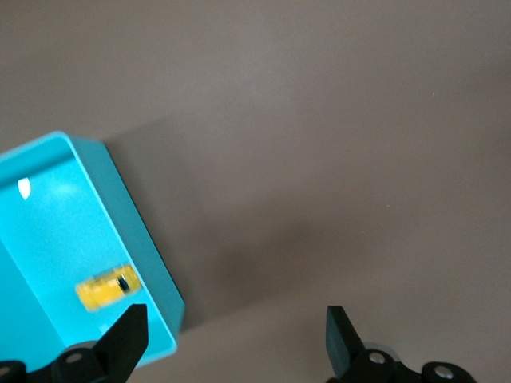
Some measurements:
What distance is the teal bin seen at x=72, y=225 from the camera at? Round it. Reply in plain English.
Answer: Seen from the camera, the teal bin lies at a depth of 49 cm.
Tell me how far the end effector's fingertips are from the glossy yellow beetle car. Round it. Reply in plain English.
Answer: The Euclidean distance from the gripper fingertips to the glossy yellow beetle car is 39 cm.
Left or right of the gripper: the teal bin? Reply in plain English.
Answer: Horizontally, the teal bin is offset from the gripper to the left.
